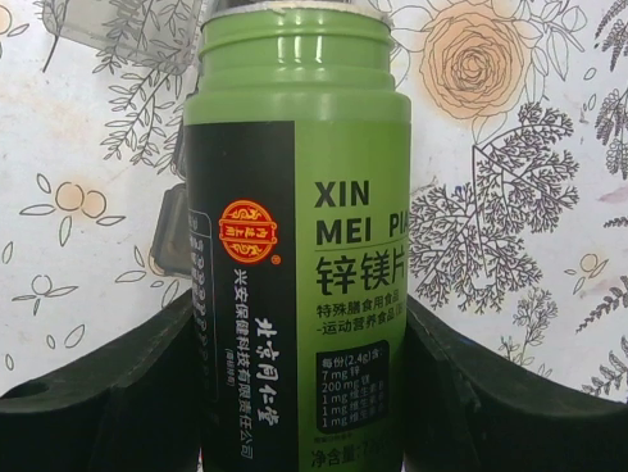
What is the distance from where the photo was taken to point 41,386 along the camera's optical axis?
0.076 m

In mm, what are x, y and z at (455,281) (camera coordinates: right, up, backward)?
(53, -17, -190)

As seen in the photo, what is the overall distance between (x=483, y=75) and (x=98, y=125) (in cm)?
13.4

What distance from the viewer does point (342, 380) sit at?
0.097 metres

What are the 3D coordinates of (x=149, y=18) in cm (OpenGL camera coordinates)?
(-5.3, 7.0, -16.0)

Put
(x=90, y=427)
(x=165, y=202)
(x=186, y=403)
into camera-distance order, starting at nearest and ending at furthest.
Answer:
(x=90, y=427) → (x=186, y=403) → (x=165, y=202)

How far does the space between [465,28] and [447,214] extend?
0.066 m

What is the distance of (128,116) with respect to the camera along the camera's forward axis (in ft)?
0.538

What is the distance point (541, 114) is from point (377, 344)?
13.0cm

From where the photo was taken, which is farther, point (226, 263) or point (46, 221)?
point (46, 221)

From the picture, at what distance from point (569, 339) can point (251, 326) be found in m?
0.158

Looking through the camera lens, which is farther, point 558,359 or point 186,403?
point 558,359

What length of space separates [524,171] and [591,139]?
0.029m

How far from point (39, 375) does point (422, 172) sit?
152 millimetres

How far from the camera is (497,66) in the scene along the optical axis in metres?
0.181

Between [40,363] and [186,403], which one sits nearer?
[186,403]

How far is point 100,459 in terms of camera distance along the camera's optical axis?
6.7 centimetres

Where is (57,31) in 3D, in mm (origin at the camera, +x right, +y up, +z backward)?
(-81, 65, -157)

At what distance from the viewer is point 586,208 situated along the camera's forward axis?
0.638 ft

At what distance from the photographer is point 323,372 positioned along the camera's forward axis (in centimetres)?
9.6

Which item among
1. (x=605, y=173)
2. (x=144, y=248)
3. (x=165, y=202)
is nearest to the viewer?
(x=165, y=202)

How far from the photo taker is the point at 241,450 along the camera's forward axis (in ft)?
0.331

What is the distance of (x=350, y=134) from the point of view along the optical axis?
89 mm
